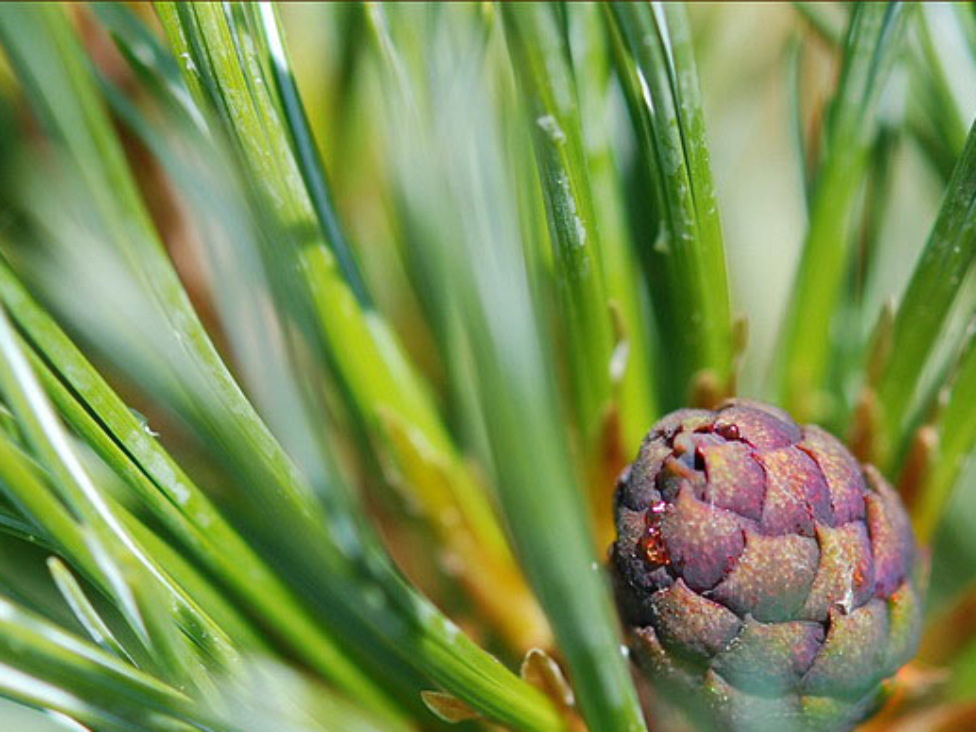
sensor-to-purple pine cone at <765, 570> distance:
92 mm
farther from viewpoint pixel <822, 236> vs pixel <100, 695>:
pixel <822, 236>
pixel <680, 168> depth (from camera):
96 mm
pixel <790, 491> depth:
94 mm
